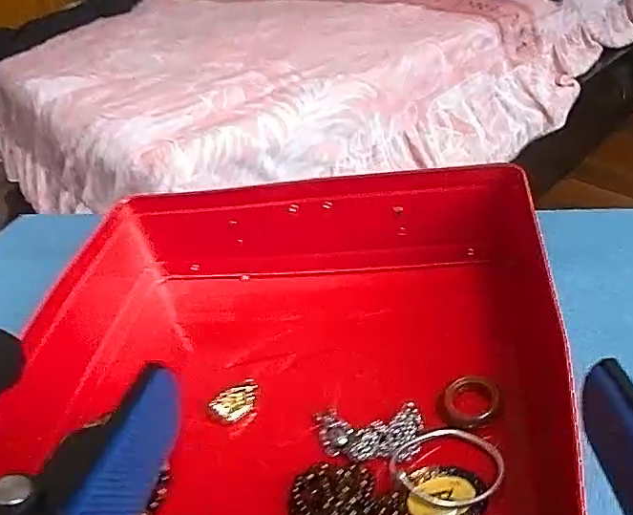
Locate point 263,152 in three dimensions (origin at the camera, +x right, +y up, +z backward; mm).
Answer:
(-68, 133, -744)

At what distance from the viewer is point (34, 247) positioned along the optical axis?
1.585 ft

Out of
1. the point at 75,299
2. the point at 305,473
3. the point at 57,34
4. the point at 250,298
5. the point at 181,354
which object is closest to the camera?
the point at 305,473

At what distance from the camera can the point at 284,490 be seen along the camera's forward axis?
0.828 ft

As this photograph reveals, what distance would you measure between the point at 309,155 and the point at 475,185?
0.497 m

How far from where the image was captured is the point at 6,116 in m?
1.382

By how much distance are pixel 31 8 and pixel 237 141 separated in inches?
107.91

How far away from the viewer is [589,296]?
0.311 meters

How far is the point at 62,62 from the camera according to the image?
4.126ft

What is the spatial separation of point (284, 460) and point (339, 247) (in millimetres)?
138

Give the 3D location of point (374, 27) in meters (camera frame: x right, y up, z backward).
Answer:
(0.101, 0.416, -1.004)

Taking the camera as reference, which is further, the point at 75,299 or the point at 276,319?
the point at 276,319

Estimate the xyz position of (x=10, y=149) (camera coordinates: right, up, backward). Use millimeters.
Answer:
(-844, 274, -1429)

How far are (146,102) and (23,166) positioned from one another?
643 millimetres

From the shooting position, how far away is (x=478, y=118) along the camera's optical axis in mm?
980

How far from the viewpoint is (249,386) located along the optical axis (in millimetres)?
305

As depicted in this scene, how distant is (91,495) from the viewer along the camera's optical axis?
7.9 centimetres

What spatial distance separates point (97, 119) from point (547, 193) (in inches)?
38.80

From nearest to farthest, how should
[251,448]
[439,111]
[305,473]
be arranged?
[305,473] → [251,448] → [439,111]

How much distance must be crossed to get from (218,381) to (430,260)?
0.143m

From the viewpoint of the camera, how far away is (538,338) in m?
0.234

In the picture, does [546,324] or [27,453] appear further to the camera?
[27,453]

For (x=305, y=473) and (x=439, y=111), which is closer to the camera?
(x=305, y=473)
